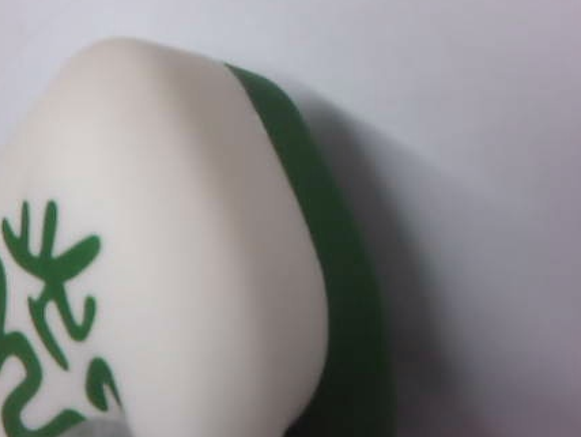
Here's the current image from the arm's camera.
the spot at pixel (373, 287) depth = 153 millimetres
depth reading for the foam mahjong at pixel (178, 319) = 94 millimetres
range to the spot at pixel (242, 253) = 98 millimetres
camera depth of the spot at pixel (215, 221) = 99 millimetres
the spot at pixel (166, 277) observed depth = 96 millimetres
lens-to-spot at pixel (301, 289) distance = 102 millimetres
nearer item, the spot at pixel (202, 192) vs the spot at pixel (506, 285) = the spot at pixel (202, 192)
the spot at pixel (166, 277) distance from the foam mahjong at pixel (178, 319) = 7 millimetres
